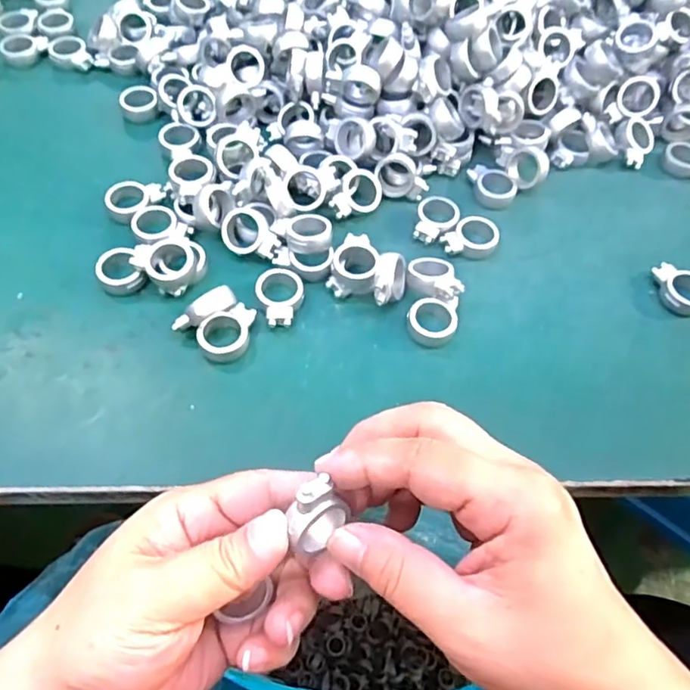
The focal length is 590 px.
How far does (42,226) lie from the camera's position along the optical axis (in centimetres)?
35.3

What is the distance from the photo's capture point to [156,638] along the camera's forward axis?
0.19 metres

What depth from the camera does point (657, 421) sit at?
0.30 meters

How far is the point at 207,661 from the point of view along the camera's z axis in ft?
0.74

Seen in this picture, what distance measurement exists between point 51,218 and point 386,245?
0.663ft

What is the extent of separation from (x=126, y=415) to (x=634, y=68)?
0.39m

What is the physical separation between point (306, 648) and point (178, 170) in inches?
26.96

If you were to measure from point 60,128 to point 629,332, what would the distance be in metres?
0.38

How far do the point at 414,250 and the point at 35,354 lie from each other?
213 mm

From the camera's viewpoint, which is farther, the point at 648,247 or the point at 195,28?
the point at 195,28

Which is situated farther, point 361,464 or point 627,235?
point 627,235

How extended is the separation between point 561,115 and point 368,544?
31.9 cm

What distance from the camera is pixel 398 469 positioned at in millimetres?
200

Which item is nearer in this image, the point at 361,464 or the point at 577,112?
the point at 361,464

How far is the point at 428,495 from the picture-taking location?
0.20 m

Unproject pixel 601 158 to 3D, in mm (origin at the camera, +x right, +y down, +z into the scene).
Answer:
(169, -123, 391)

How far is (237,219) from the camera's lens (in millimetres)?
341

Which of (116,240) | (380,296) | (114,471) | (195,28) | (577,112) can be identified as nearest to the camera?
(114,471)

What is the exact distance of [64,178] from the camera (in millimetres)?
370

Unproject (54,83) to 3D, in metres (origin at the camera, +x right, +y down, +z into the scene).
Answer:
(-0.206, -0.185, 0.420)

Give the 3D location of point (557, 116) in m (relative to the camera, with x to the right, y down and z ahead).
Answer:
(0.140, -0.151, 0.390)

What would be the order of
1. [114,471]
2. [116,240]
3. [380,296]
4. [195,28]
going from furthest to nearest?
[195,28], [116,240], [380,296], [114,471]

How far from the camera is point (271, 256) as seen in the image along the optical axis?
1.090 ft
